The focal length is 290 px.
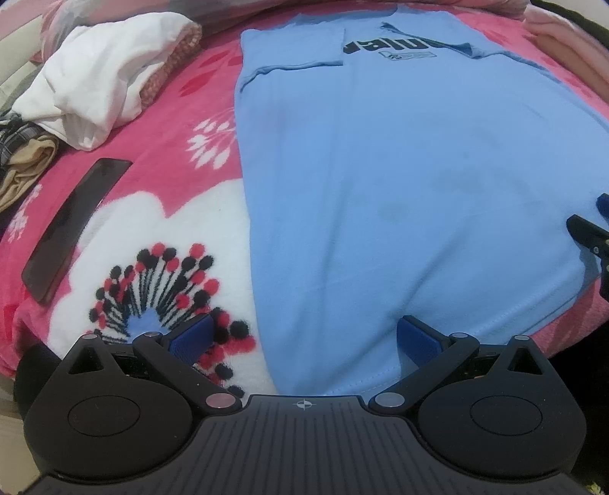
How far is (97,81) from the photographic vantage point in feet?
0.794

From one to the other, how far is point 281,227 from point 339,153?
2.77 inches

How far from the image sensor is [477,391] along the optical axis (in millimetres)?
58

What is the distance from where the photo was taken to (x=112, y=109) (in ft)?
0.847

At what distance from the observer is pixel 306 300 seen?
0.471ft

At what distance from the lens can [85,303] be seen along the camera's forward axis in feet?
0.547

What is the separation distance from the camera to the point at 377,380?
5.10 inches

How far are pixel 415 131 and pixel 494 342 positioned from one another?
157mm

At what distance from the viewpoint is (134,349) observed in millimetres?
82

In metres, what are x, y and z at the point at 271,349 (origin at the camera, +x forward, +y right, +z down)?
(0.138, -0.017, 0.052)

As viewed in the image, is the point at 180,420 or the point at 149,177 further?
the point at 149,177

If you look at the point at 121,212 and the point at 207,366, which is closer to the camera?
the point at 207,366

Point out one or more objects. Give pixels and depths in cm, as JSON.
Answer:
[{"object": "crumpled white garment", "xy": [98, 75], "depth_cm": 24.3}, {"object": "dark flat strip", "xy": [71, 224], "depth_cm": 19.8}, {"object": "light blue T-shirt", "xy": [400, 182], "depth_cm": 17.0}, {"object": "pink flowered blanket", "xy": [159, 159], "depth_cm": 22.3}]

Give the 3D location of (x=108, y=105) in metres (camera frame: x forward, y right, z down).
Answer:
(0.253, -0.235, -0.170)

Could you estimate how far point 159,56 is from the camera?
1.005ft

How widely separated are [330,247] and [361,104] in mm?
144

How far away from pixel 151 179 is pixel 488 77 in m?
0.368

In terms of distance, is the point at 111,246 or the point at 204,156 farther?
the point at 204,156
